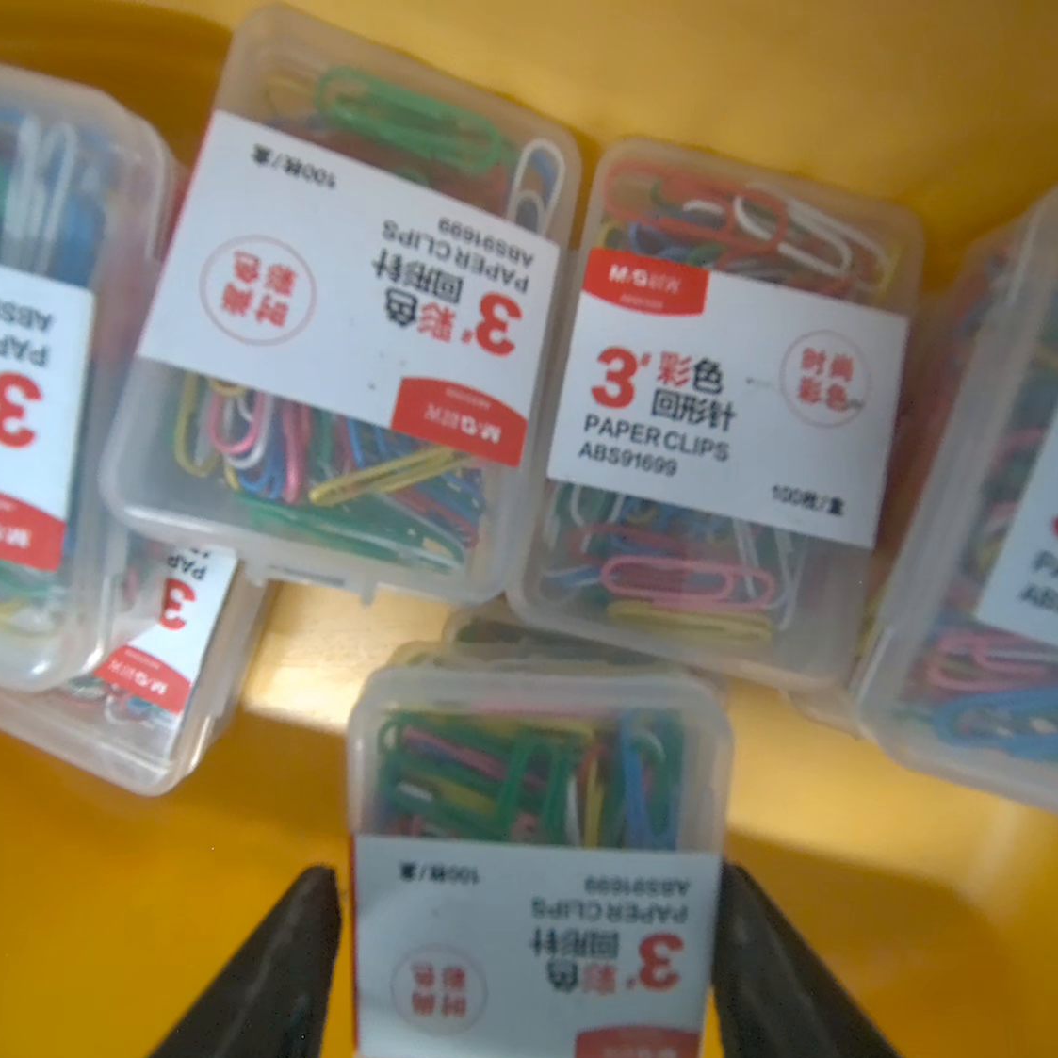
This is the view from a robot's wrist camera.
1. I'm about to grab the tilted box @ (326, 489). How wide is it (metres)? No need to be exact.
0.05m
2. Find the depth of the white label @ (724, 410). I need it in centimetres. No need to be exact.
Roughly 9cm from the viewpoint.
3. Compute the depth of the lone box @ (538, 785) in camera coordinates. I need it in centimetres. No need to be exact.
Close to 8cm.
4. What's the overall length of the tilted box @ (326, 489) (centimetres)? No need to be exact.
I'd say 7cm.
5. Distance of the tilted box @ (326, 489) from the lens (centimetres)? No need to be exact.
Maybe 9cm.
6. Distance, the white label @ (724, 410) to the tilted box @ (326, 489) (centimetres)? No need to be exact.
Looks like 6cm.
